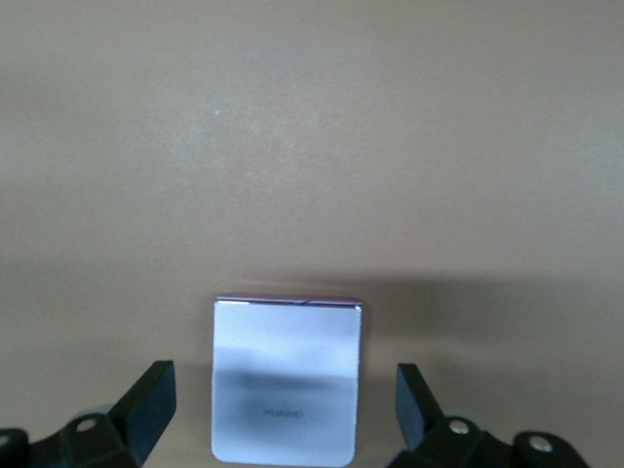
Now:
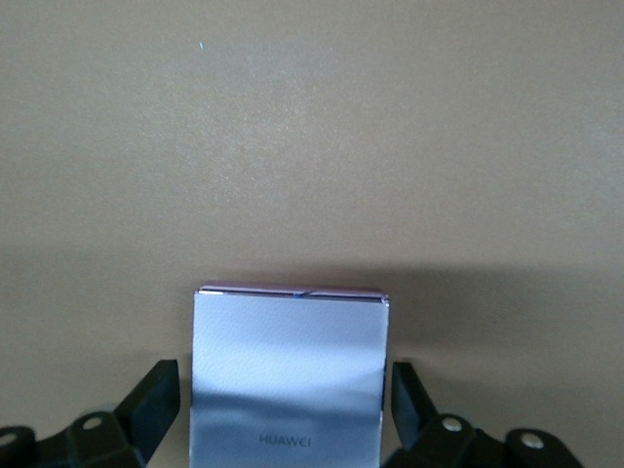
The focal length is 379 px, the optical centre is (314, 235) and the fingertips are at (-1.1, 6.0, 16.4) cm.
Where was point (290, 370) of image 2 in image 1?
[288, 359]
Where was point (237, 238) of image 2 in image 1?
[244, 248]
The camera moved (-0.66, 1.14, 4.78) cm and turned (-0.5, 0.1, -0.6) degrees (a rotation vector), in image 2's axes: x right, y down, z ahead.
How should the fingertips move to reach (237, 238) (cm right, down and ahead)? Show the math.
Same point in image 1: (244, 248)
Lens distortion: small
Without the rotation = (244, 248) rotated by (0.5, -0.1, 0.6) degrees = (243, 244)
Parallax in x = 243 - 237 = 6 px, too small to triangulate
Depth by eye: about 15.8 cm
Right of the camera = (x - centre x) * depth / focal length = (237 - 314) * 15.8 / 379 = -3.2 cm
Down from the camera = (y - centre y) * depth / focal length = (238 - 235) * 15.8 / 379 = 0.1 cm
Offset = (right, down, depth) - fingertips = (-3.2, 0.1, 15.8) - (-1.1, 6.0, 16.4) = (-2.1, -5.9, -0.6) cm
Would the fingertips close on that exact spot? no
